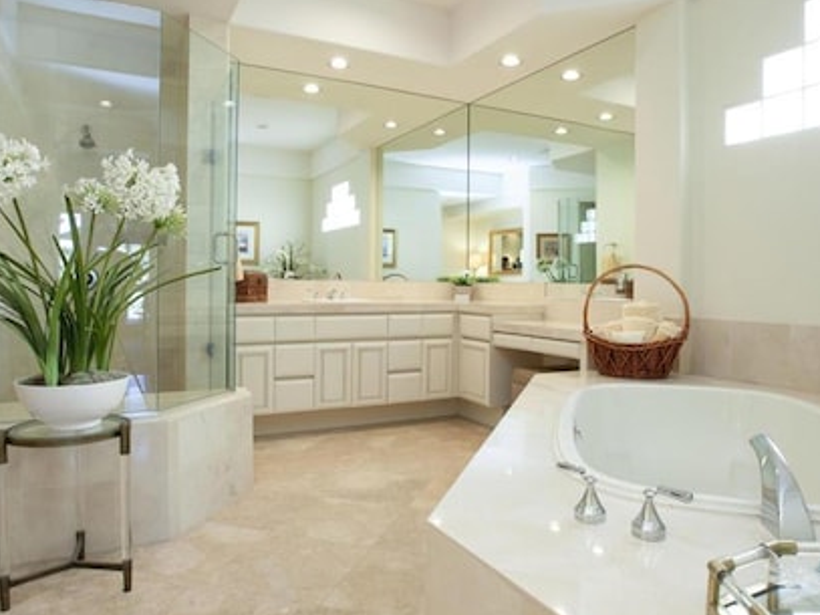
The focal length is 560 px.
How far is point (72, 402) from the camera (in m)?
1.657
